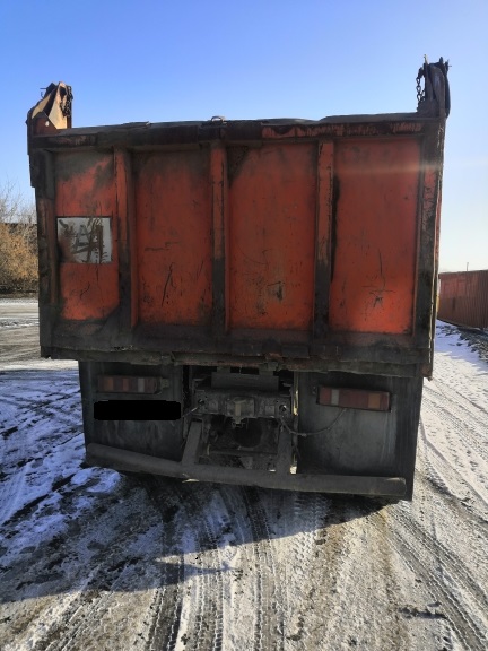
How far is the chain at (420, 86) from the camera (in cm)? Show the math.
Endpoints: (419, 69), (420, 103)
Real size ≈ 19.6 cm
Size in pixels = √((420 − 419)² + (103 − 69)²) = 34 px
Focal length ≈ 510 px
Distance from the camera = focal length × real size ÷ size in pixels = 510 × 19.6 ÷ 34 = 294.0 cm
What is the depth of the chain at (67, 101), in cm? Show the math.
Endpoints: (66, 84), (67, 118)
Real size ≈ 21.7 cm
Size in pixels = √((67 − 66)² + (118 − 84)²) = 34 px
Distance from the camera = focal length × real size ÷ size in pixels = 510 × 21.7 ÷ 34 = 325.5 cm
